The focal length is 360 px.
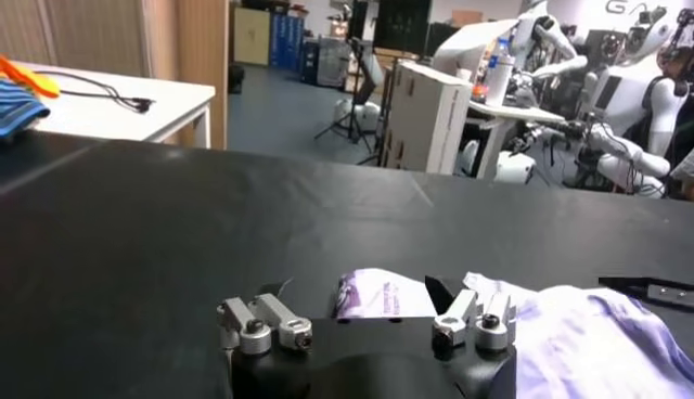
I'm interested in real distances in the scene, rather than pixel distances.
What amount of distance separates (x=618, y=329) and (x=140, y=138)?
0.75m

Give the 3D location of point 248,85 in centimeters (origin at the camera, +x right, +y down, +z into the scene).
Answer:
(-152.0, -177.1, 547.2)

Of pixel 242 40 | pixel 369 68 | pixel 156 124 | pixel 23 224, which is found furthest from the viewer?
pixel 242 40

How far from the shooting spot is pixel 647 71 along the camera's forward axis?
165.2 cm

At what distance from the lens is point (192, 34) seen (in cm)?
197.2

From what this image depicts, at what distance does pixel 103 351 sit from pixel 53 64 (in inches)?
83.53

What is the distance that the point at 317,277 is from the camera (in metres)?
0.35

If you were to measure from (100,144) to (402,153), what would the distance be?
131.5 centimetres

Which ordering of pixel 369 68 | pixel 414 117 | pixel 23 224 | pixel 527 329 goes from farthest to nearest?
pixel 369 68 > pixel 414 117 > pixel 23 224 > pixel 527 329

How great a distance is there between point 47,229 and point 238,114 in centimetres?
376.4

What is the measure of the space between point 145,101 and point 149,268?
63.7 centimetres

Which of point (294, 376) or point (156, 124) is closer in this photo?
point (294, 376)

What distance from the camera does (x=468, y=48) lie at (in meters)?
2.42

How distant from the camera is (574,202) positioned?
2.011 ft

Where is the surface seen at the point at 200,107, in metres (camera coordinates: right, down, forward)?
(-0.418, -0.262, 1.006)

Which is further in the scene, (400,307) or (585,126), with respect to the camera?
(585,126)

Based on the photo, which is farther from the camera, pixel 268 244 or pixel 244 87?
pixel 244 87

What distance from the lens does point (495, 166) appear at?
1.62m

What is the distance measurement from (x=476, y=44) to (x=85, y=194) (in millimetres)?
2478

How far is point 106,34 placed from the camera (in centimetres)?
164.0

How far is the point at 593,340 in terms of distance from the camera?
0.829 ft

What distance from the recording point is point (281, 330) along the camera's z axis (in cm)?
15.5

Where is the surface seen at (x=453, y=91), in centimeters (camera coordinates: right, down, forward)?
(38.0, -38.7, 126.7)
